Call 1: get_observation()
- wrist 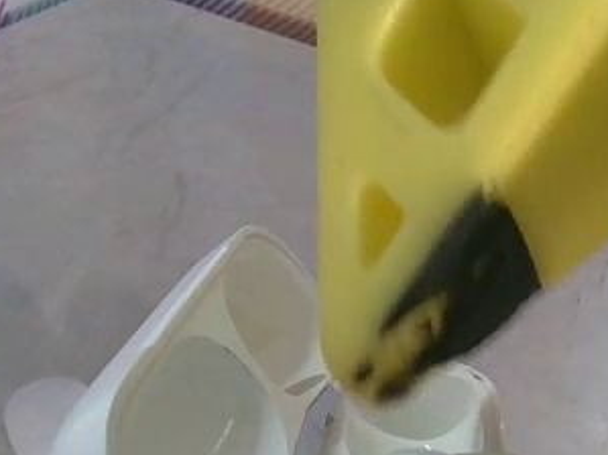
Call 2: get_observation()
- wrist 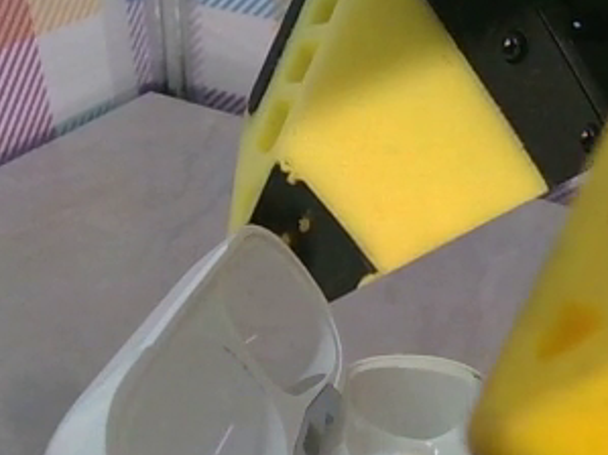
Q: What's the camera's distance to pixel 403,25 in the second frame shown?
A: Measured from the camera, pixel 403,25 in the second frame shown is 0.135 meters away.
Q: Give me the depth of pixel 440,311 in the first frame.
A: The distance between the lens and pixel 440,311 in the first frame is 0.064 meters.
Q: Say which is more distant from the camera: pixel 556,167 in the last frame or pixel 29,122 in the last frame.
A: Ranking pixel 556,167 in the last frame and pixel 29,122 in the last frame by depth, the farther comes out as pixel 29,122 in the last frame.
